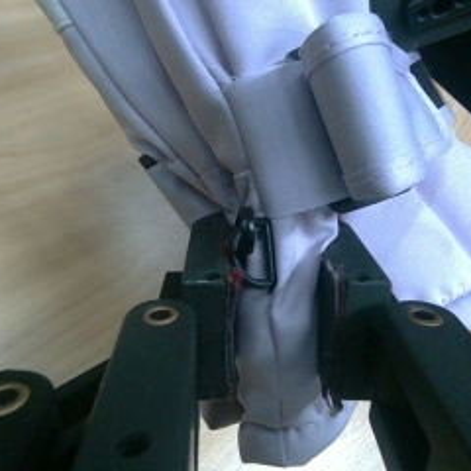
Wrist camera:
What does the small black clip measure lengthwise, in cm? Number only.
1.6
